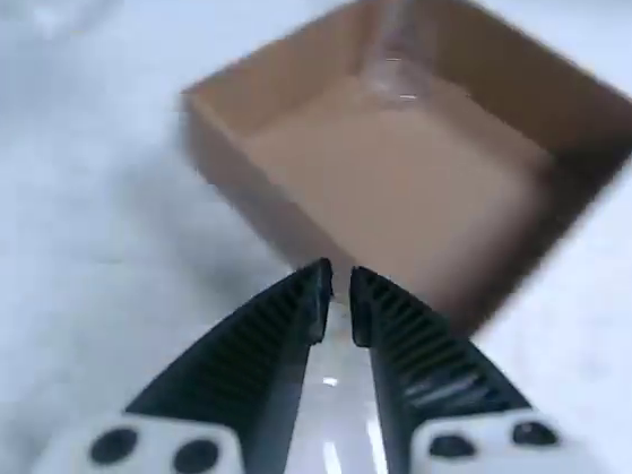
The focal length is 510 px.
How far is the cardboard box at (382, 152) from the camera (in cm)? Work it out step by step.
Actual size ≈ 16.6 cm
Opposite edges: (288, 260), (499, 19)
Apparent size = sqrt((499 - 288)^2 + (260 - 19)^2) = 320 px
Distance from the camera = focal length * actual size / apparent size = 510 * 16.6 / 320 = 26.5 cm
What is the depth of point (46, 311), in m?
0.216
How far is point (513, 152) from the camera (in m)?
0.292
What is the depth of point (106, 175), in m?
0.258
